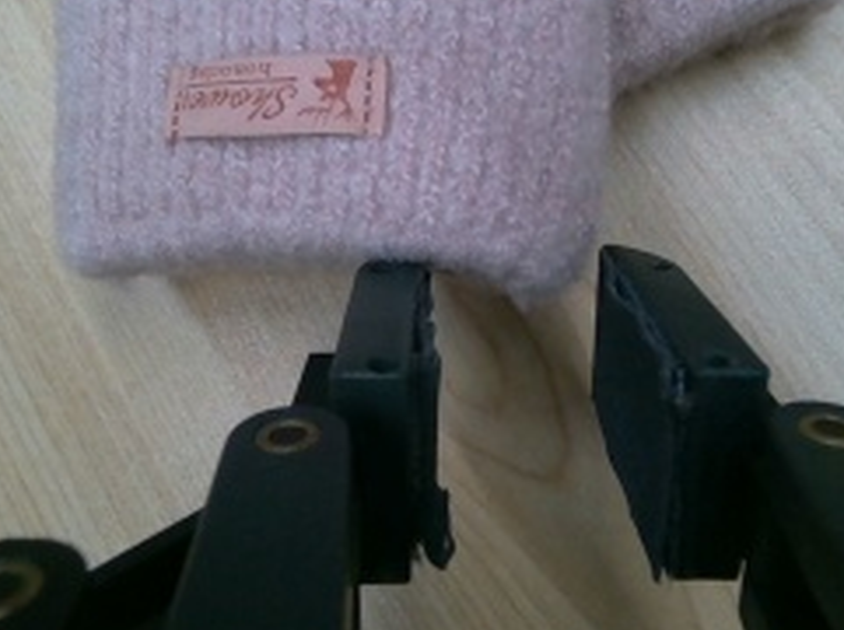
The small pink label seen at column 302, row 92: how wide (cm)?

About 1.1 cm.

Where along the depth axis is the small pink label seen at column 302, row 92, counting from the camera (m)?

About 0.106 m.

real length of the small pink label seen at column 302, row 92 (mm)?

About 31 mm.

